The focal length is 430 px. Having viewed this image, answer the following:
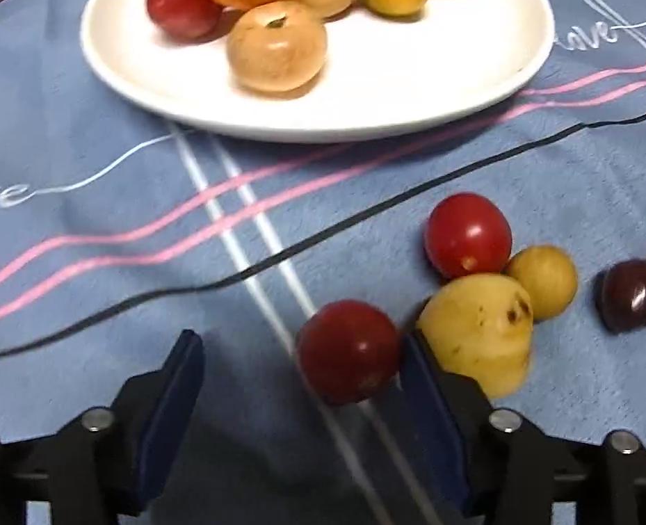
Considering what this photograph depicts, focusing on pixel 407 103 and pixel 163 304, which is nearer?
pixel 163 304

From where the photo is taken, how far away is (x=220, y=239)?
150 millimetres

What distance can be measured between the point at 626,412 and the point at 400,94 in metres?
0.17

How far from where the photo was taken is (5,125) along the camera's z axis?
6.85 inches

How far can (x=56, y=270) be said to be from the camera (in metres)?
0.14

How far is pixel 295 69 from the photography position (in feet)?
0.52

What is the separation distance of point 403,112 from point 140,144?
0.362 ft

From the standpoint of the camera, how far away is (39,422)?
0.12 m

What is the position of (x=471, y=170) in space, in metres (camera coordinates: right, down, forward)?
(0.062, -0.037, 0.166)

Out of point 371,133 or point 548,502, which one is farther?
point 371,133

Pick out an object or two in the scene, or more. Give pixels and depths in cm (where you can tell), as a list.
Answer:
- counter (21, 314): 13.4 cm
- red tomato (348, 352): 11.2 cm
- white plate (439, 92)
- smaller yellow fruit (542, 282): 12.9 cm
- pale yellow fruit (476, 333): 10.8 cm

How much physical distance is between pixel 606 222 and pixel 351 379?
134mm

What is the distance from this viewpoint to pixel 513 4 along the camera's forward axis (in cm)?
19.3

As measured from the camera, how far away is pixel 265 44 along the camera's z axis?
0.495ft

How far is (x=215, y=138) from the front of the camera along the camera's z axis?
167 millimetres

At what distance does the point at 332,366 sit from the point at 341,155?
0.09 meters

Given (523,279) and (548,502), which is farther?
(523,279)

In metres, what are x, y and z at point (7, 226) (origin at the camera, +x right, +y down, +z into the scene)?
(-0.133, -0.013, 0.144)
